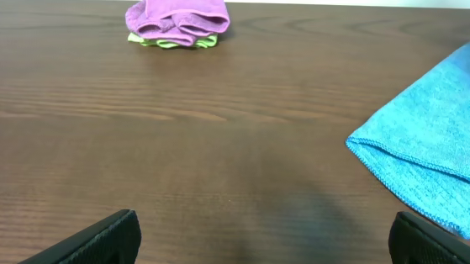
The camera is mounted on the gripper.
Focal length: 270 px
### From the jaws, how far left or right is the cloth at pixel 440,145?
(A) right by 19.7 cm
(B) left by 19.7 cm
A

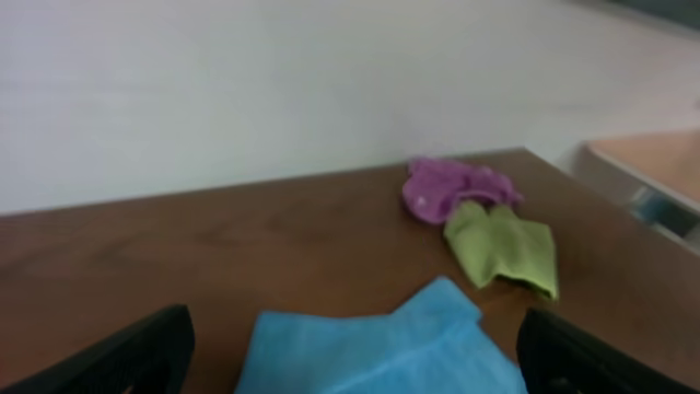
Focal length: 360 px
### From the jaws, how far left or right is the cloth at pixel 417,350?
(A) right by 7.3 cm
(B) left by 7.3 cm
A

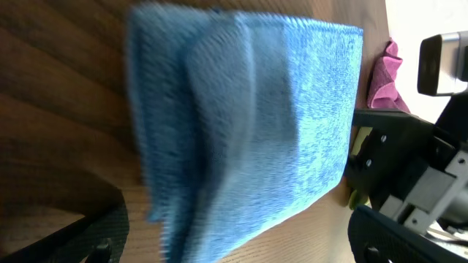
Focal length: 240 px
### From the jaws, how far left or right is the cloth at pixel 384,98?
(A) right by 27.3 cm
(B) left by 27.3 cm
A

